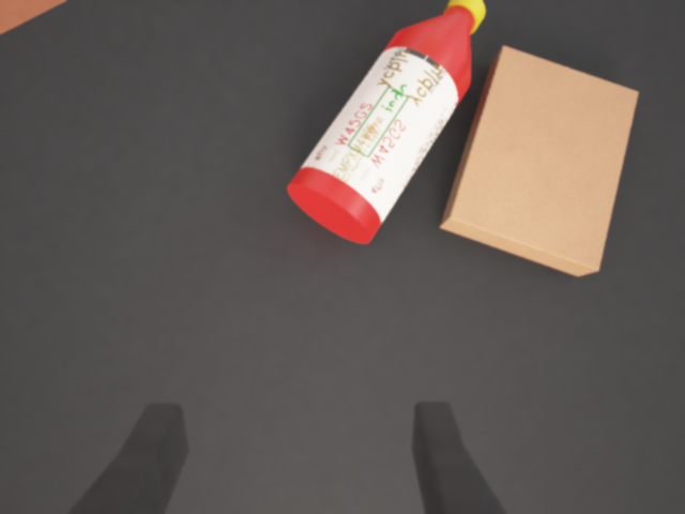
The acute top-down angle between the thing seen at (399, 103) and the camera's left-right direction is 58°.
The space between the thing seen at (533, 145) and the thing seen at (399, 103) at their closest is 0.7 inches.
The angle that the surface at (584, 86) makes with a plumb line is 90°.
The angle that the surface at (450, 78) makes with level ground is 39°.
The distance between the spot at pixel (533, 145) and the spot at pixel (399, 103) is 4.8 inches.
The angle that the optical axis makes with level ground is 78°.
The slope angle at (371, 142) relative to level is 4°.
